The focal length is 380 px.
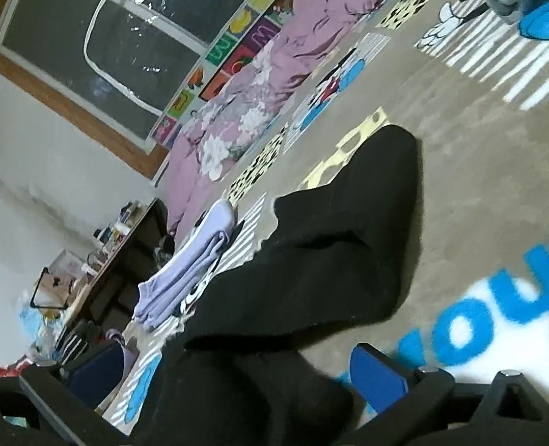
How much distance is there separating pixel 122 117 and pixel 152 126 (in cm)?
19.5

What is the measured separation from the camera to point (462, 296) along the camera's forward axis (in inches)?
5.58

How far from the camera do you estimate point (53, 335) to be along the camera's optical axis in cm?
149.6

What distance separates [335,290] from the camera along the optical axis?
0.662 ft

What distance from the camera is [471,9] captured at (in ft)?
1.089

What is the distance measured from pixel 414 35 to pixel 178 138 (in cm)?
151.9

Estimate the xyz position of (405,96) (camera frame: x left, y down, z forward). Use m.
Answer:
(-0.133, -0.128, 0.352)

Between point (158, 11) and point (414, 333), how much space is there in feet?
6.484

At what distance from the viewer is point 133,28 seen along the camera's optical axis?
1697 millimetres

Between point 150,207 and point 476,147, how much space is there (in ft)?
6.937

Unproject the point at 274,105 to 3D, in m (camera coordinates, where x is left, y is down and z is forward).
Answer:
(-0.007, -0.448, 1.396)

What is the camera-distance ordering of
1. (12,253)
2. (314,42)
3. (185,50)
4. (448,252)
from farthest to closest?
1. (12,253)
2. (185,50)
3. (314,42)
4. (448,252)

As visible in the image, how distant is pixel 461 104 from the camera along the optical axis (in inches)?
9.50

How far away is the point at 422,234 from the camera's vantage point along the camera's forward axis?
0.638 feet

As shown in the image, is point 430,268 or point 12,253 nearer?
point 430,268

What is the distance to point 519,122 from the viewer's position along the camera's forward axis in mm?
171

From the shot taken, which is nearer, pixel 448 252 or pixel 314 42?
pixel 448 252

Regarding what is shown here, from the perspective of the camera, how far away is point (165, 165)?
2055 mm

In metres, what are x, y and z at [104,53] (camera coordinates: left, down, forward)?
(0.900, -0.956, 1.773)

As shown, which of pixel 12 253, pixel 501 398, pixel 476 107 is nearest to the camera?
pixel 501 398

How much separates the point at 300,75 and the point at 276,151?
0.656m

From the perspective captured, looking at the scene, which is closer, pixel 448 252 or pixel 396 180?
pixel 448 252

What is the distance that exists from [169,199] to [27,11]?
5.005 ft
